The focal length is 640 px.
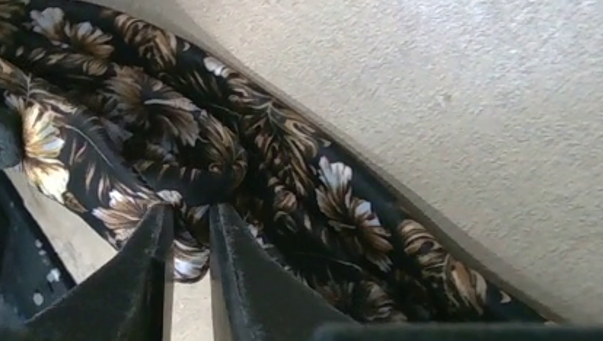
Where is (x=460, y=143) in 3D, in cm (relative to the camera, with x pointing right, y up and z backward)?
(2.8, 0.5, -12.2)

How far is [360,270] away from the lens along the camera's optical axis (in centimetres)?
13.9

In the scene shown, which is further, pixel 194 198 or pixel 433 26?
pixel 194 198

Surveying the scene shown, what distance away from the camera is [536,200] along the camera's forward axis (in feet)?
0.381

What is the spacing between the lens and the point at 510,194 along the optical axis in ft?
0.389

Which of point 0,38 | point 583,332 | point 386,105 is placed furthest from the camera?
point 0,38

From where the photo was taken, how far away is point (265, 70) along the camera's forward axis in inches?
5.87

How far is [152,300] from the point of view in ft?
0.307

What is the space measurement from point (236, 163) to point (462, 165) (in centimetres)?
5.1

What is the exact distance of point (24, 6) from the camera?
0.166m

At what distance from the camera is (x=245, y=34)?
15.0cm

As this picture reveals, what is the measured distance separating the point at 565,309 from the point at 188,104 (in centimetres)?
9.1

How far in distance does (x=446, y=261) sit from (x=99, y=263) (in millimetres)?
160

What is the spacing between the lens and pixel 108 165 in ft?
0.449

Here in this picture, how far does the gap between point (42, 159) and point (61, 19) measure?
4.6 cm

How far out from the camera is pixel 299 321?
0.082 meters

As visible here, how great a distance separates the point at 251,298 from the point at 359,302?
0.054 meters

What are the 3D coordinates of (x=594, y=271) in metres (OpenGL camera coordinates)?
(0.047, -0.017, -0.113)

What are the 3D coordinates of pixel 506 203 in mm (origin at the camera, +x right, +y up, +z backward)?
(36, -6, -120)

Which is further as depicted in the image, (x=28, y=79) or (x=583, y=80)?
(x=28, y=79)

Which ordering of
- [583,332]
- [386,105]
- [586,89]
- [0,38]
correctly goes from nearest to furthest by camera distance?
1. [583,332]
2. [586,89]
3. [386,105]
4. [0,38]

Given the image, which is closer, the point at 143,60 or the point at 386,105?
the point at 386,105

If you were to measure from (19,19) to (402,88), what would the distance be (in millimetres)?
107
